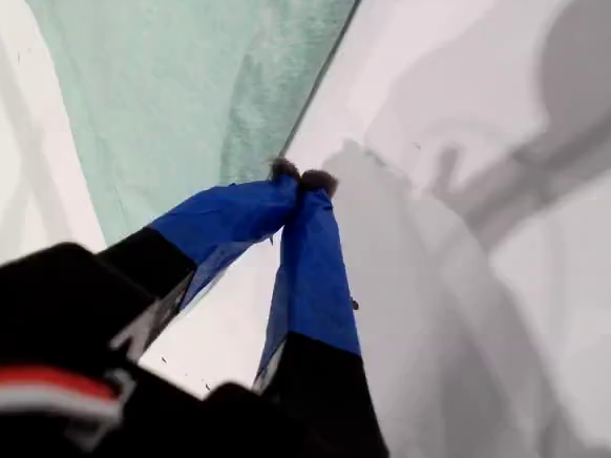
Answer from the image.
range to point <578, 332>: 5.6 inches
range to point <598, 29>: 5.1 inches
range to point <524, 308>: 6.0 inches
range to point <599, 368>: 5.5 inches
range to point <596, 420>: 5.6 inches
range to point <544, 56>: 5.5 inches
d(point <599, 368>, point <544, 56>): 3.3 inches
